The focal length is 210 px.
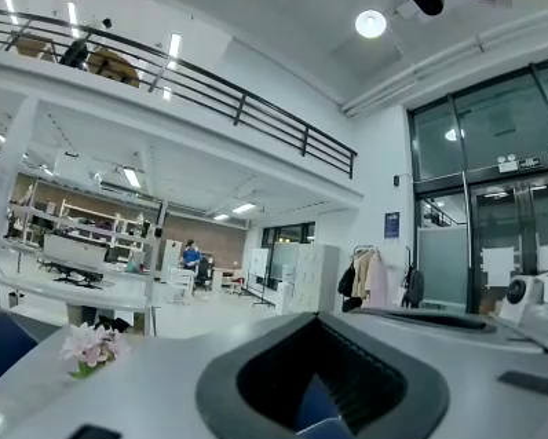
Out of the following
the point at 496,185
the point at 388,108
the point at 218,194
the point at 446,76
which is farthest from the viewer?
the point at 218,194

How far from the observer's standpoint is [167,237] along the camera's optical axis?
628.8 centimetres

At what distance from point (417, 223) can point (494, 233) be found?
126.0 cm

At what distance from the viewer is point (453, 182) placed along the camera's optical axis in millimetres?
2492

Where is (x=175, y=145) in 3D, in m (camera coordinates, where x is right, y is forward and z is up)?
(-1.247, 2.468, 0.908)

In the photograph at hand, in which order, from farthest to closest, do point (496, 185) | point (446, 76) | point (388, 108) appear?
point (388, 108)
point (446, 76)
point (496, 185)

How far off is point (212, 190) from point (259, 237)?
99.33 inches

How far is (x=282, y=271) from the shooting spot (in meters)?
5.226

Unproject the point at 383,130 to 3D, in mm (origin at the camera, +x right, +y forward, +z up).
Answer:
(2215, 3692, 1879)

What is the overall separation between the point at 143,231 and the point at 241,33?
3.673m

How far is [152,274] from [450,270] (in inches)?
158.35

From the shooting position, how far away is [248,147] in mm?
2836

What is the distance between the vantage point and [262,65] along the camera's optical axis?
343.4 cm

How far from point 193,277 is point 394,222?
187.18 inches

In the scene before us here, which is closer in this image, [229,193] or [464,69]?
[464,69]

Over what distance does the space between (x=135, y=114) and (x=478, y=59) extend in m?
5.182

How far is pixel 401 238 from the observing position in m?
2.947

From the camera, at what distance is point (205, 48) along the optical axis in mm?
3231

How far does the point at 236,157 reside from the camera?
9.009ft

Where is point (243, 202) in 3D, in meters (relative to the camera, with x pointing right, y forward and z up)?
(-0.760, 5.117, 0.401)

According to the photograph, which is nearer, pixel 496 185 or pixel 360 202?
pixel 496 185

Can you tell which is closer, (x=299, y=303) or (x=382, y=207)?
(x=382, y=207)

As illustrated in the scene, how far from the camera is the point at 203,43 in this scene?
3.148 metres
